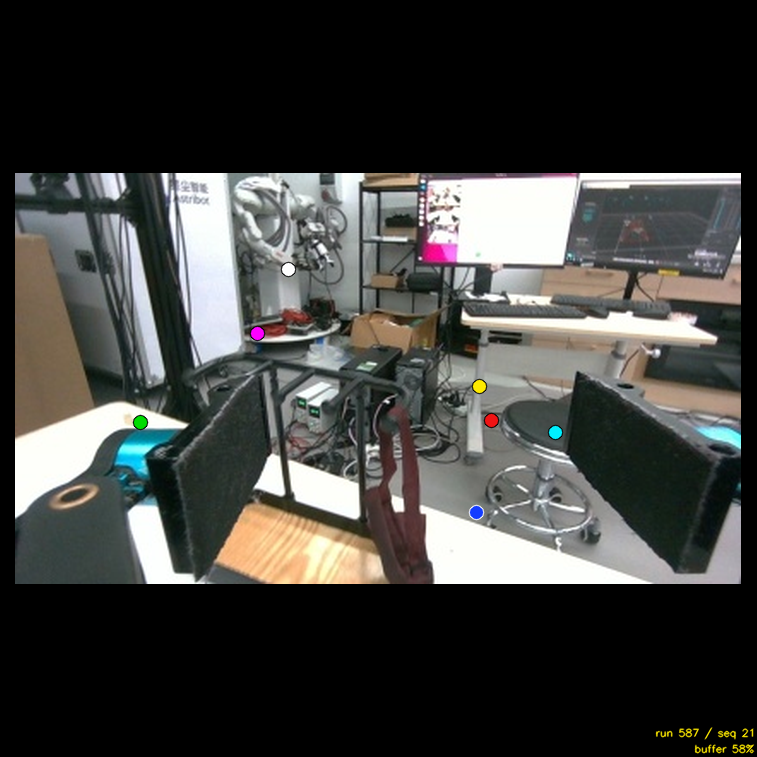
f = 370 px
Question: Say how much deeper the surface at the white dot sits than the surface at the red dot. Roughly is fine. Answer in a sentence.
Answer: The front-to-back separation from the surface at the red dot back to the surface at the white dot is 1.0 meters.

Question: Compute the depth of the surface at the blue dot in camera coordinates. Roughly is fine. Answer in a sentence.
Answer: Seen from the camera, the surface at the blue dot lies at a depth of 1.3 meters.

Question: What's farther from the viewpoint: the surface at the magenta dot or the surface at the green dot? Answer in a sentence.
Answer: In this photo, of the surface at the magenta dot and the surface at the green dot, the more distant one is the surface at the magenta dot.

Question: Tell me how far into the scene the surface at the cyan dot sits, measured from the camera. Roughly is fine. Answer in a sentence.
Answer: The photo places the surface at the cyan dot at a depth of 1.0 meters.

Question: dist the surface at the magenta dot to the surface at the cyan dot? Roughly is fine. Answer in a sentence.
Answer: In the real scene, the surface at the magenta dot and the surface at the cyan dot are separated by 2.3 meters, point to point.

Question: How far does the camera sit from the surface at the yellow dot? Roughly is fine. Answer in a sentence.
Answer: The z-distance from the camera to the surface at the yellow dot is 1.8 meters.

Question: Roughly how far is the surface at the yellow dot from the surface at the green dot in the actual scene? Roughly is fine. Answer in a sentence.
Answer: The surface at the green dot lies at a distance from the surface at the yellow dot of about 1.5 meters.

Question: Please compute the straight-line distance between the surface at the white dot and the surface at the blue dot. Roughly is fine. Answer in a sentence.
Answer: A string stretched from the surface at the white dot to the surface at the blue dot would measure 2.3 meters.

